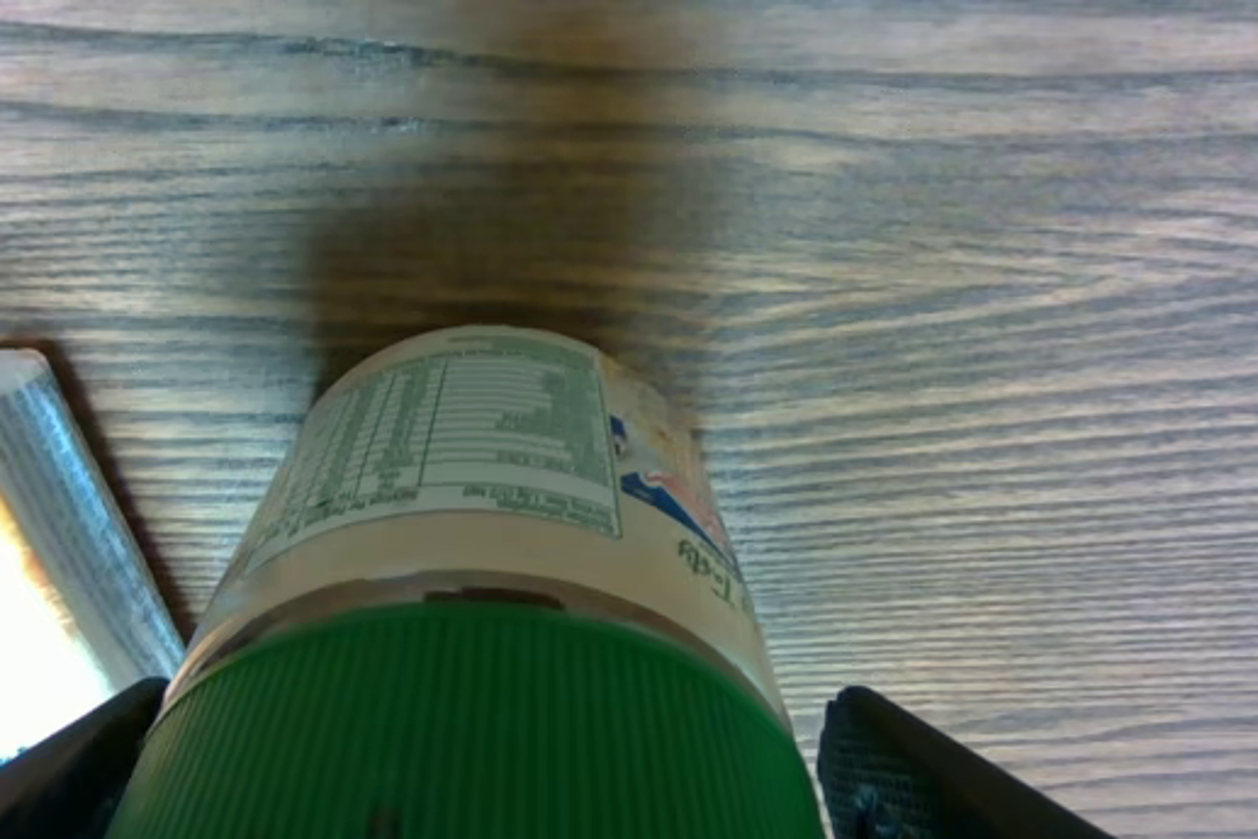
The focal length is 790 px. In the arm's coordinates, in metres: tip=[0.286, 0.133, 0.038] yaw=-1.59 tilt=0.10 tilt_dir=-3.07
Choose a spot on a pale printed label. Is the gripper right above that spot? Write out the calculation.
Pale printed label: pixel (470, 463)
Spot straight below the gripper: (512, 504)
Gap right in the image ≈ -0.005 m
Gap up in the image ≈ 0.032 m
Image right, in the arm's axes = (cos(yaw), sin(yaw)) = (cos(-1.59), sin(-1.59)) = (-0.019, -1.000)
Image up, in the arm's axes = (-sin(yaw), cos(yaw)) = (1.000, -0.019)
Move = gap right * image right + gap up * image up = -0.005 * (-0.019, -1.000) + 0.032 * (1.000, -0.019) = (0.032, 0.004) m
Target = tip + move = (0.286, 0.133) + (0.032, 0.004) = (0.318, 0.137) m
Length of the move = sqrt(0.032^2 + 0.004^2) = 0.032 m
Lined up (within 0.02 m)? 0.032 >= 0.02, so no
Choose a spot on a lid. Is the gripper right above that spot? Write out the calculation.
Lid: pixel (470, 755)
Spot straight below the gripper: (512, 504)
Gap right in the image ≈ -0.004 m
Gap up in the image ≈ 0.029 m (measured in the arm's xy plane; from this camera angle, the point appears below the landing spot)
Image right, in the arm's axes = (cos(yaw), sin(yaw)) = (cos(-1.59), sin(-1.59)) = (-0.019, -1.000)
Image up, in the arm's axes = (-sin(yaw), cos(yaw)) = (1.000, -0.019)
Move = gap right * image right + gap up * image up = -0.004 * (-0.019, -1.000) + 0.029 * (1.000, -0.019) = (0.029, 0.003) m
Target = tip + move = (0.286, 0.133) + (0.029, 0.003) = (0.315, 0.136) m
Length of the move = sqrt(0.029^2 + 0.003^2) = 0.029 m
Lined up (within 0.02 m)? 0.029 >= 0.02, so no
